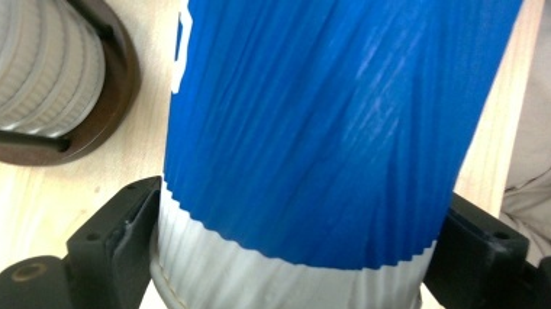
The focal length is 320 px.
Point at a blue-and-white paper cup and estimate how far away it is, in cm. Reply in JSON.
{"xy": [331, 89], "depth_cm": 4.0}
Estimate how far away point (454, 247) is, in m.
0.063
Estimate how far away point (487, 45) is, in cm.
4.4
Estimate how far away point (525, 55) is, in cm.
18.4
